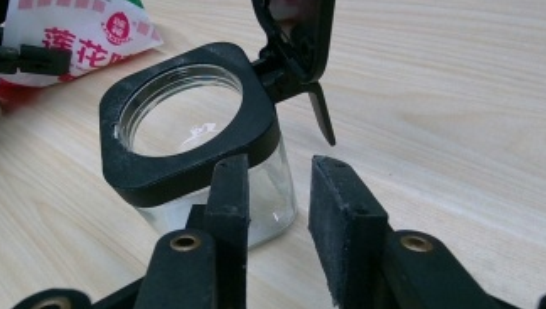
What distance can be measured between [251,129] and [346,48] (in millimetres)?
180

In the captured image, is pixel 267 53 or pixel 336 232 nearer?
pixel 336 232

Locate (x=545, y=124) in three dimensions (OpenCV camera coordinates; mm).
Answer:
(154, -17, 218)

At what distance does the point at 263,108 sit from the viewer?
14.6cm

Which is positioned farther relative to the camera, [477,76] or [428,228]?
[477,76]

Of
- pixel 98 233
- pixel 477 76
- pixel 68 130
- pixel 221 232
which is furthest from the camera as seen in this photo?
pixel 68 130

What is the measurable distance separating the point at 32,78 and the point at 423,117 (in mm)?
327

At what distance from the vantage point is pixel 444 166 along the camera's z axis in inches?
8.34

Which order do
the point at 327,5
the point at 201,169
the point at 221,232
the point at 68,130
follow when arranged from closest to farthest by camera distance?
the point at 221,232
the point at 327,5
the point at 201,169
the point at 68,130

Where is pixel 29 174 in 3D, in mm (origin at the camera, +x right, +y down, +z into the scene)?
(-187, 16, 267)

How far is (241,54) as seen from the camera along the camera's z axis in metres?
0.171

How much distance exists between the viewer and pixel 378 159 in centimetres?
22.2

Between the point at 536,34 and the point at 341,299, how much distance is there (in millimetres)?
272

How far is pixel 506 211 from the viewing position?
0.622 ft

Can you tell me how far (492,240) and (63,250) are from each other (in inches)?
9.49

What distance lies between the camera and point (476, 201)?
0.641 feet

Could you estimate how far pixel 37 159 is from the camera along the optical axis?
0.276 meters

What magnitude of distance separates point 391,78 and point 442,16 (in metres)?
0.081

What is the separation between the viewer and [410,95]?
249mm

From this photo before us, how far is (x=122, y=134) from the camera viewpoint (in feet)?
0.516

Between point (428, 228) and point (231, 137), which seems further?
point (428, 228)

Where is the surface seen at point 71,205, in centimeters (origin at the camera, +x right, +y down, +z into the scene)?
(-13.8, 3.5, 24.2)

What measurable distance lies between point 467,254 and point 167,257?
6.43 inches
